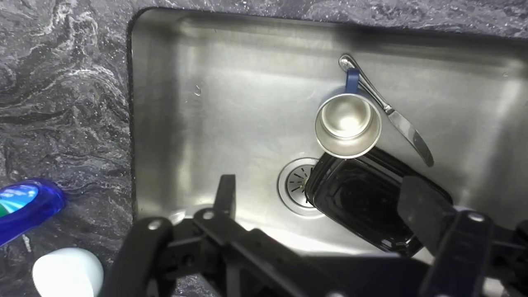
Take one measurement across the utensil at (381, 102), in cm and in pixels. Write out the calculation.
True size ~ 22.2 cm
Edge pixels: (341, 56), (433, 161)
Apparent size = sqrt((433 - 341)**2 + (161 - 56)**2) = 140 px
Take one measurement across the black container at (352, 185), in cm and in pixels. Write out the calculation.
True size ~ 13.8 cm
Edge pixels: (353, 232), (399, 160)
Apparent size = sqrt((399 - 353)**2 + (232 - 160)**2) = 85 px
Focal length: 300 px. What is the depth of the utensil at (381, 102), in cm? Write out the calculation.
Distance = focal length * true size / apparent size = 300 * 22.2 / 140 = 47.6 cm
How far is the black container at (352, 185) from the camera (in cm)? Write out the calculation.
Distance = focal length * true size / apparent size = 300 * 13.8 / 85 = 48.7 cm
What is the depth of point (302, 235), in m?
0.582
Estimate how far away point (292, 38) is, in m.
0.480
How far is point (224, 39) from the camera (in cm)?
50.8
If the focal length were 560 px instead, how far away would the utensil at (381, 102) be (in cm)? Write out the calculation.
Distance = focal length * true size / apparent size = 560 * 22.2 / 140 = 88.8 cm
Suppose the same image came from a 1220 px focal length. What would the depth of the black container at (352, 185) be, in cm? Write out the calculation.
Distance = focal length * true size / apparent size = 1220 * 13.8 / 85 = 198.1 cm
